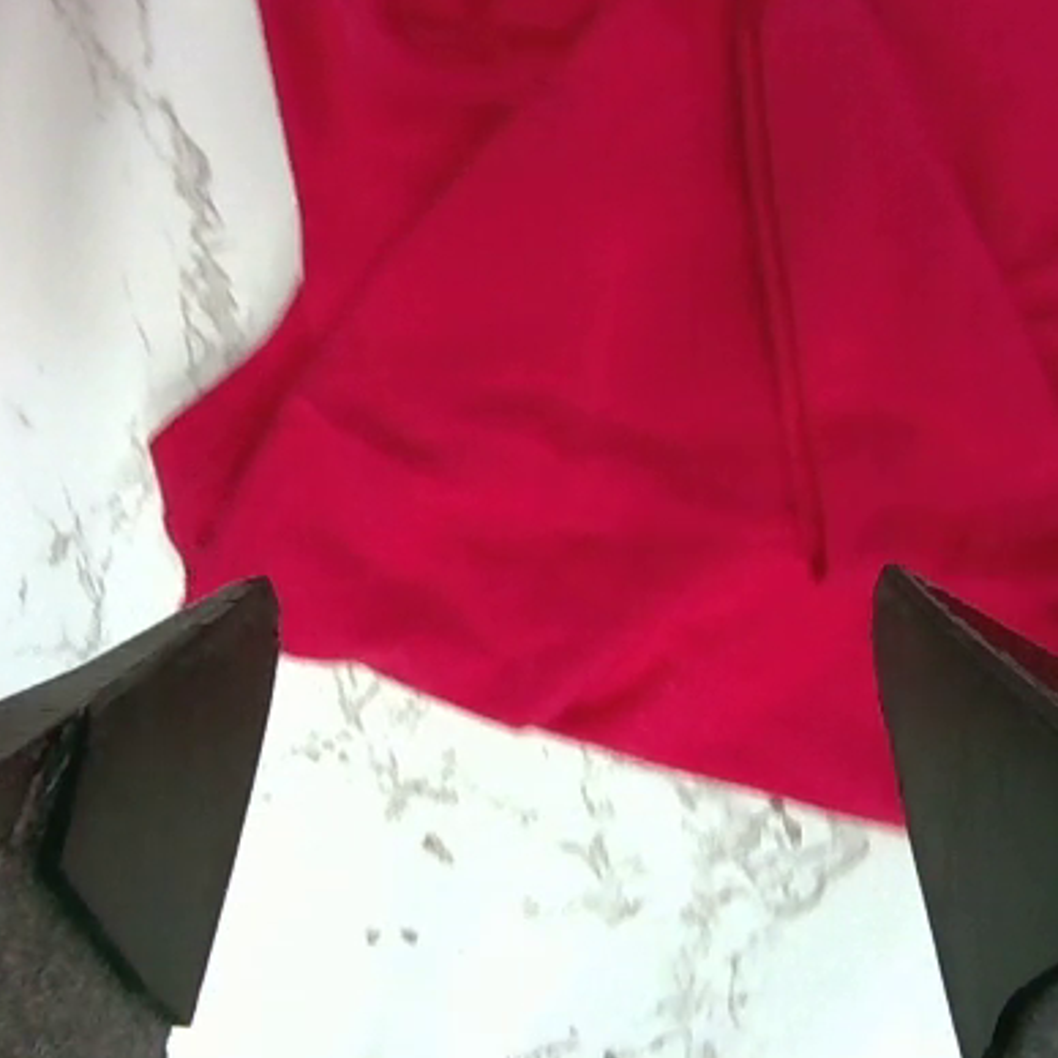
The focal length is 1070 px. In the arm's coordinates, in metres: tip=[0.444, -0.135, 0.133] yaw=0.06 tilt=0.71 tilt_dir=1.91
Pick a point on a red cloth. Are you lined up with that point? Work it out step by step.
Red cloth: pixel (789, 222)
Spot straight below the gripper: (683, 458)
Error right in the picture: about 0.023 m
Error up in the picture: about 0.054 m
Picture right, in the arm's axes = (cos(yaw), sin(yaw)) = (cos(0.06), sin(0.06)) = (0.998, 0.060)
Picture up, in the arm's axes = (-sin(yaw), cos(yaw)) = (-0.060, 0.998)
Move = error right * picture right + error up * picture up = 0.023 * (0.998, 0.060) + 0.054 * (-0.060, 0.998) = (0.020, 0.055) m
Goal = tip + move = (0.444, -0.135) + (0.020, 0.055) = (0.464, -0.080) m
Distance to move = sqrt(0.020^2 + 0.055^2) = 0.059 m
Lined up (within 0.02 m)? 0.059 >= 0.02, so no
